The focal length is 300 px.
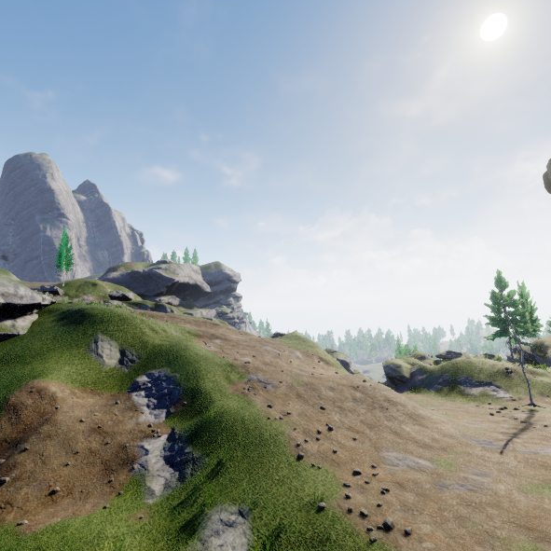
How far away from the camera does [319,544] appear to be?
891 centimetres

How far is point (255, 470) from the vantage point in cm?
1231

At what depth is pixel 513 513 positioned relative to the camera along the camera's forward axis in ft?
31.2

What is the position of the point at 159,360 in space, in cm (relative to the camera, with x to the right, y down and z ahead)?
(-911, 673, 2317)

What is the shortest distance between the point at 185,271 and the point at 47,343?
5461 cm

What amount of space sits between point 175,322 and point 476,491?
32121 mm

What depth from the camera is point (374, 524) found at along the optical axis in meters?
9.20

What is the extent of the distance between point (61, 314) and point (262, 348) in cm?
1936

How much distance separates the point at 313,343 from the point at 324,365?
3904 millimetres

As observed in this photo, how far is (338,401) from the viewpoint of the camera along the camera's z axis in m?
18.1

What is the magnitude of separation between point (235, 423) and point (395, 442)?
7.91 metres

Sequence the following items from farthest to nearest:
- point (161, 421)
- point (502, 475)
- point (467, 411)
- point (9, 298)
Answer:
point (9, 298)
point (467, 411)
point (161, 421)
point (502, 475)

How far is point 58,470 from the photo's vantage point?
12966 mm

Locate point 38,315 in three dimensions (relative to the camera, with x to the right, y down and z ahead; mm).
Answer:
(-23275, 4023, 28681)

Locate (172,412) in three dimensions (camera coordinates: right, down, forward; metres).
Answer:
(-6.07, 8.12, 17.40)

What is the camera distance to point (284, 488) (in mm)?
11296

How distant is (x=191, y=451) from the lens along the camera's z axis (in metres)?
13.8

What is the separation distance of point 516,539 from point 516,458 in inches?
239

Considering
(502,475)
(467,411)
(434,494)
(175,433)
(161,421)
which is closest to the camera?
(434,494)

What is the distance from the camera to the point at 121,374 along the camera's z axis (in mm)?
21893

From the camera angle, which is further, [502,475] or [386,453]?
[386,453]

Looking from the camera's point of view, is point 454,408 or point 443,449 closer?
point 443,449

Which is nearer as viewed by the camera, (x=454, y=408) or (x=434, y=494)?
(x=434, y=494)
